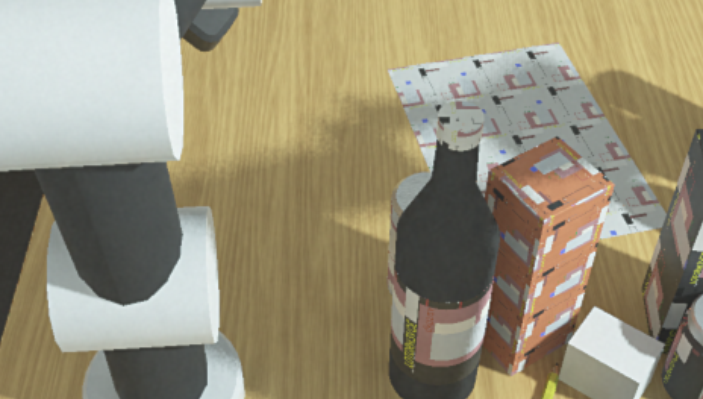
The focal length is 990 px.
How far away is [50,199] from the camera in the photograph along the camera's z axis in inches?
23.16

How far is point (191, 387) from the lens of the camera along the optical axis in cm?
79.1

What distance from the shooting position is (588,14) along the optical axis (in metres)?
1.225

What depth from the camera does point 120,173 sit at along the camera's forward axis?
560 millimetres

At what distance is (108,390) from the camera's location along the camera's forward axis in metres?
0.816

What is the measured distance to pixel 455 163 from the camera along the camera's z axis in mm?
664

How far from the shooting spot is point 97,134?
50.1 cm

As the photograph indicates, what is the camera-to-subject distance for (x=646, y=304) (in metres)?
0.917

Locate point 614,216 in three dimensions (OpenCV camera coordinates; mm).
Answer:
(260, 16, 998)

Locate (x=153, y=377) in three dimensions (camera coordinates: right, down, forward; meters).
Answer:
(-0.151, 0.135, 0.754)

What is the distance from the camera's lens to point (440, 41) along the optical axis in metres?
1.188
